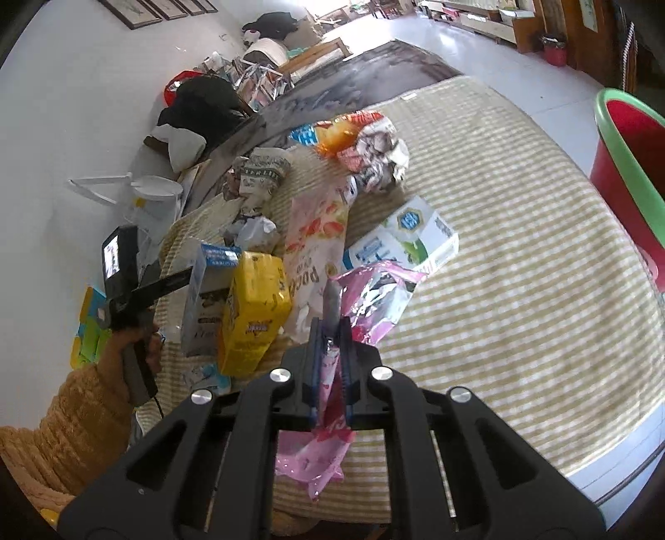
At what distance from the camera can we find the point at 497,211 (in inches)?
7.77

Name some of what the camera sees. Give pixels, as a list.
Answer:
- pink foil wrapper (374,295)

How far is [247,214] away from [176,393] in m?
0.30

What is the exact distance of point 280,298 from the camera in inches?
7.36

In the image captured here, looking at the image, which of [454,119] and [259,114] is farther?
[259,114]

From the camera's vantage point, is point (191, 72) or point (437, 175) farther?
point (191, 72)

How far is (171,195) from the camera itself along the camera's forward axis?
57.9cm

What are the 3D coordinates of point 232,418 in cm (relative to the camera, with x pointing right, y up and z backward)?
(-3.1, -4.9, -6.5)

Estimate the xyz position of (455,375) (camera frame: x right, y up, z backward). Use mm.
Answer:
(95, -87, -163)

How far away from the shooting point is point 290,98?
0.57 m

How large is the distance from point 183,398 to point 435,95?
1.954 ft

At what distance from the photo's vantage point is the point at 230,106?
0.81 meters

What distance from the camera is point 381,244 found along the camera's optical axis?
7.90 inches

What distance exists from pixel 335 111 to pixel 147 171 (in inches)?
28.26

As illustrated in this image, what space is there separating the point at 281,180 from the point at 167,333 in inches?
13.22

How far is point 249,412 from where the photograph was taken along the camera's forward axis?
0.06 metres

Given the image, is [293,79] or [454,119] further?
[293,79]

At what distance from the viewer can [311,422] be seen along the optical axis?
0.07 metres
